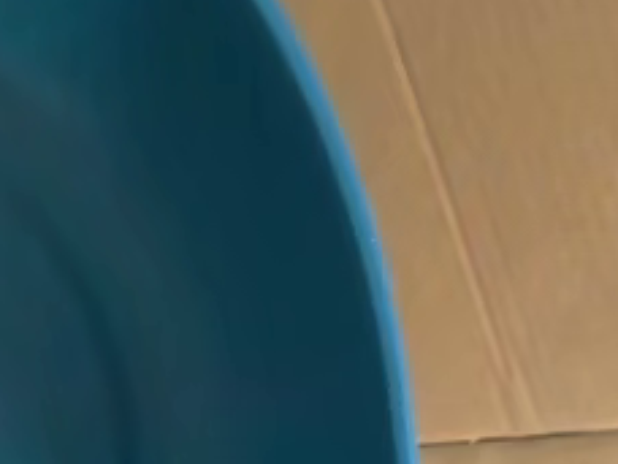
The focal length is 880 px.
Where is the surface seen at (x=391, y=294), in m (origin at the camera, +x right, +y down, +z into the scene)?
(0.032, 0.024, 0.333)

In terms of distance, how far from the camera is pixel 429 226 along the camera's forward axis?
1.054 ft

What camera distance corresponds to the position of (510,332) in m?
0.32

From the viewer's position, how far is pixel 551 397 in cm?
32.1

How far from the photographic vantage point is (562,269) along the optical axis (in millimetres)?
302

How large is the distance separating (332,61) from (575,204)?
10.0 centimetres

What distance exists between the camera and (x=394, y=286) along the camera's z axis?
1.098ft

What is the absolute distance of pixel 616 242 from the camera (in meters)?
0.29

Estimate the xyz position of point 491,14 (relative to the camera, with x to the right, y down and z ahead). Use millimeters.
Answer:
(60, -71, 286)

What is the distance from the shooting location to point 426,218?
12.64 inches

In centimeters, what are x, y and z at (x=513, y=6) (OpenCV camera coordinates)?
(6.6, -7.2, 28.2)

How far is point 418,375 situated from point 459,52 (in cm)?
12.6

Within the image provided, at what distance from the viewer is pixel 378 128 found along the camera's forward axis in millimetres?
319

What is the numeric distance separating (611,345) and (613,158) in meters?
0.07

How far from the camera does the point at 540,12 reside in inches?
10.93
